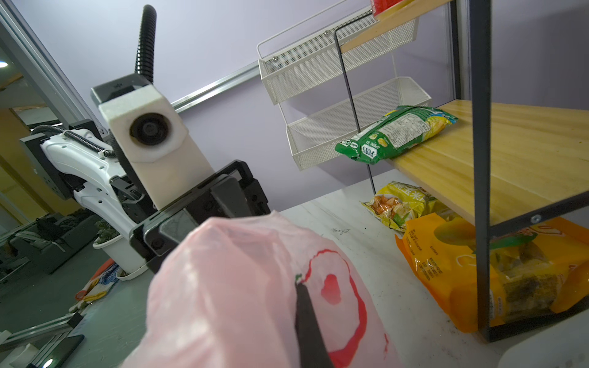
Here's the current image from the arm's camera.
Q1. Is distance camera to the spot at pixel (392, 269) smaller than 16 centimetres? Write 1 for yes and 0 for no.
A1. 0

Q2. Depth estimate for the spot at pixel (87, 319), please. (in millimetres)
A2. 600 millimetres

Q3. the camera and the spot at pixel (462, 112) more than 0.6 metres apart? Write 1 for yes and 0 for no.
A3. 0

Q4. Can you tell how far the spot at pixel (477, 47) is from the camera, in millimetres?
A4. 121 millimetres

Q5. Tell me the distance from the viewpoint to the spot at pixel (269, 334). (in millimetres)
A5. 62 millimetres

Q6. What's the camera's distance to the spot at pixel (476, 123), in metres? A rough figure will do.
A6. 0.14 metres

